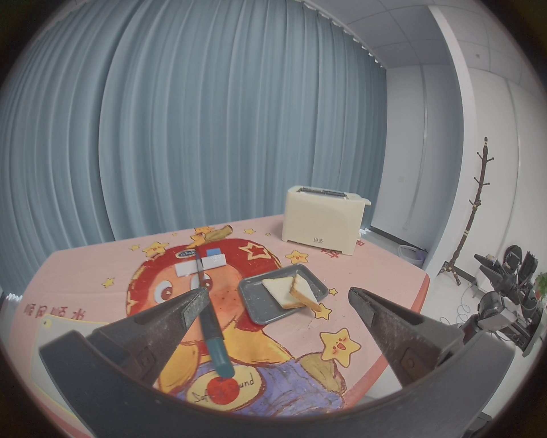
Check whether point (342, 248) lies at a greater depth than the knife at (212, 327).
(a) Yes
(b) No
a
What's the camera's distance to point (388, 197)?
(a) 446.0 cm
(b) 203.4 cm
b
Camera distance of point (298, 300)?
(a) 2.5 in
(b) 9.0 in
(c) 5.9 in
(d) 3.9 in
b
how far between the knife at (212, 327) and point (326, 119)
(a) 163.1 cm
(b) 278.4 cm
a
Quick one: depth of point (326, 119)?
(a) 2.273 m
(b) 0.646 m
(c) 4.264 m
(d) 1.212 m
d
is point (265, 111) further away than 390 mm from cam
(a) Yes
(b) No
a
